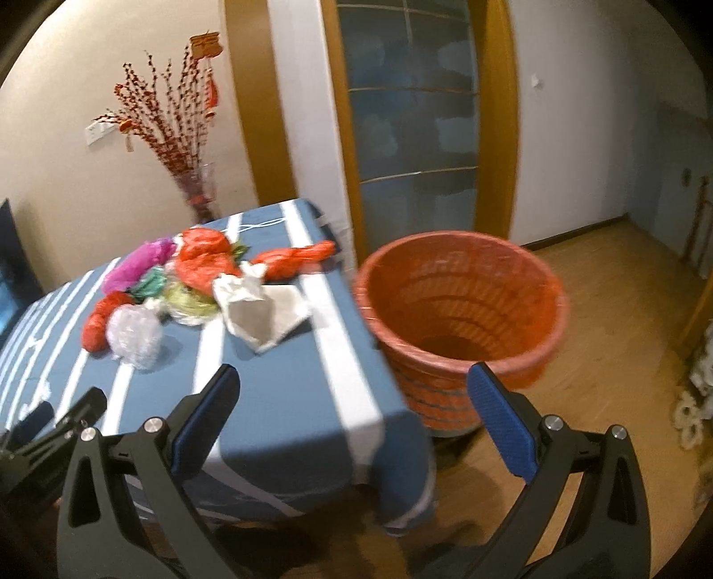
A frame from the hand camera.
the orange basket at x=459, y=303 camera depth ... 49.0 centimeters
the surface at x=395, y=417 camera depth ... 19.4 centimeters
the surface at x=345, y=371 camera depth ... 23.0 centimeters
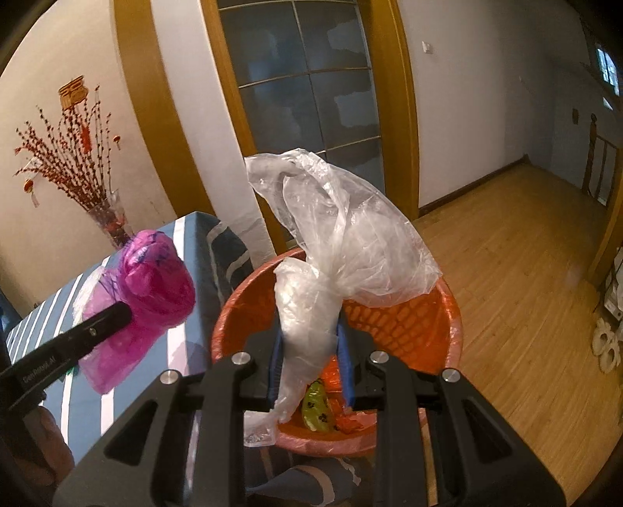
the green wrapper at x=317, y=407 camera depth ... 29.8 centimeters
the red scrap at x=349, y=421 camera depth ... 31.7 centimeters
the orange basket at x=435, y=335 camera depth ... 22.9 centimeters
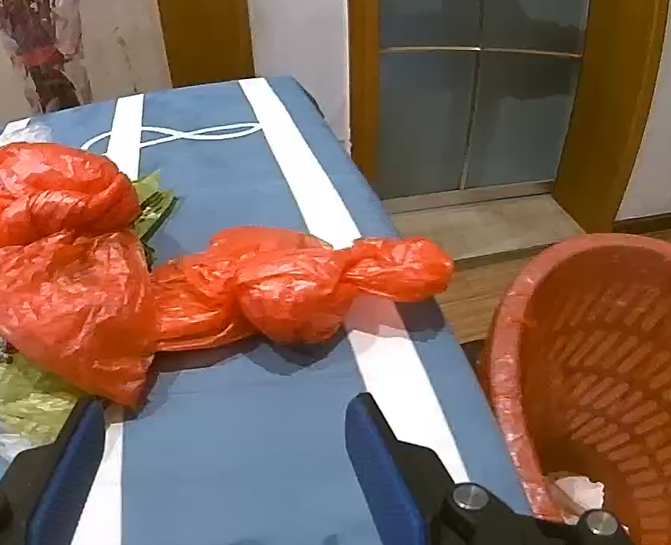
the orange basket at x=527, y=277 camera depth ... 27.3 centimeters
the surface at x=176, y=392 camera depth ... 19.3 centimeters
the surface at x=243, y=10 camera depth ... 78.7 centimeters
